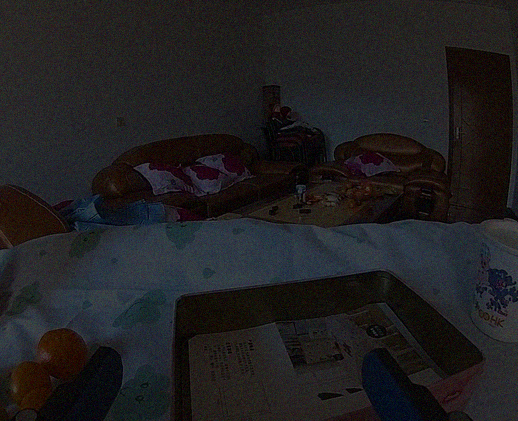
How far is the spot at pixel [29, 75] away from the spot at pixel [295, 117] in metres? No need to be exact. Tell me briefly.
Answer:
Looks like 3.5 metres.
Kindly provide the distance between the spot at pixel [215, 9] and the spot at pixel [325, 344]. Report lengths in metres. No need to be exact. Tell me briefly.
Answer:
Looks like 4.4 metres.
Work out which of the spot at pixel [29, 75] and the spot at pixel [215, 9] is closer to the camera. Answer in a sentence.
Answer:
It's the spot at pixel [29, 75].
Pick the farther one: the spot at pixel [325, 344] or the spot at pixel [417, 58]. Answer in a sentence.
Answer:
That would be the spot at pixel [417, 58].
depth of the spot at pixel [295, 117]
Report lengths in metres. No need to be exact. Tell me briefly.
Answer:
Depth: 4.5 metres.
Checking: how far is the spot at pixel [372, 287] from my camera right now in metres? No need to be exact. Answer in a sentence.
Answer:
The depth is 0.3 metres.
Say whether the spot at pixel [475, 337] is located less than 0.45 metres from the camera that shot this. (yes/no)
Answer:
Yes.
